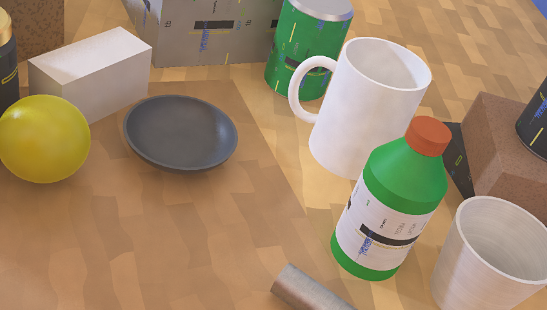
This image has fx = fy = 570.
how far between the bowl at pixel (180, 134) and point (141, 68)
Answer in a sentence.
Going straight from the bowl at pixel (180, 134) to point (141, 68) covers 7.3 cm.
Depth reading at the can at pixel (306, 41)? Answer in a sentence.
The distance between the camera and the can at pixel (306, 41) comes out to 58.1 cm.
How far away from the viewer does the bowl at pixel (180, 134) sit? Answer in a sentence.
From the lens, the bowl at pixel (180, 134) is about 54.1 cm away.
